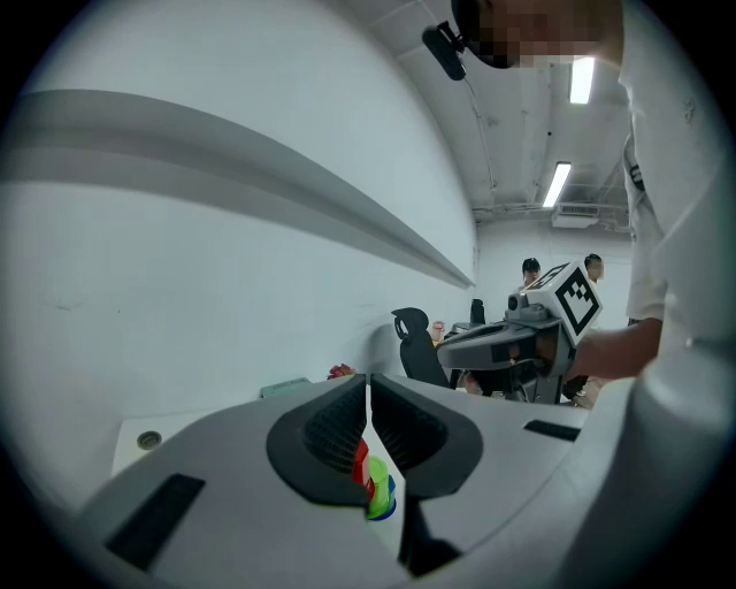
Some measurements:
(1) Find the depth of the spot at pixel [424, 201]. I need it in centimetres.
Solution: Roughly 102.5cm.
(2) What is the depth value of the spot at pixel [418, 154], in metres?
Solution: I'd estimate 0.961m.
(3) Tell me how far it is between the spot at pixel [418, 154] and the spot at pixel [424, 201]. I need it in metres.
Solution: About 0.341m, straight-line.
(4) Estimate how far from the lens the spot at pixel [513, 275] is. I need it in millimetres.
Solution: Approximately 3450mm.
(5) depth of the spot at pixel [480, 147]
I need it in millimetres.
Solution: 1690mm from the camera.
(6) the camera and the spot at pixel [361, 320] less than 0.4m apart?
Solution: nope
